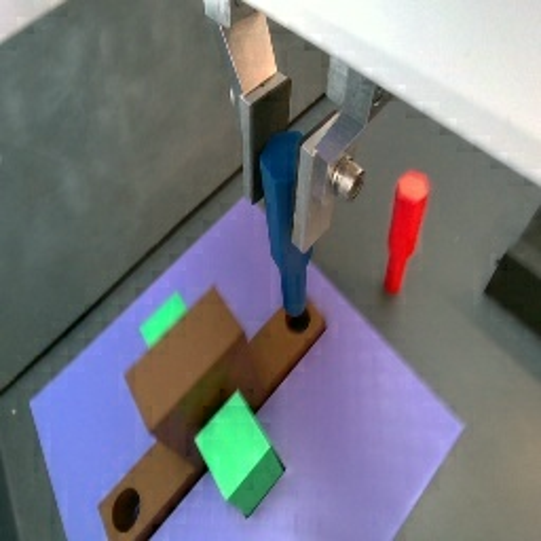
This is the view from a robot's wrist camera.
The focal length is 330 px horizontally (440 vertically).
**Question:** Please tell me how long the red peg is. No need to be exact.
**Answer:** I'd say 10 cm.

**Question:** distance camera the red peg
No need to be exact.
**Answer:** About 24 cm.

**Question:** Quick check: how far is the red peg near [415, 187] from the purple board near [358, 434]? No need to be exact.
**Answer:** My estimate is 14 cm.

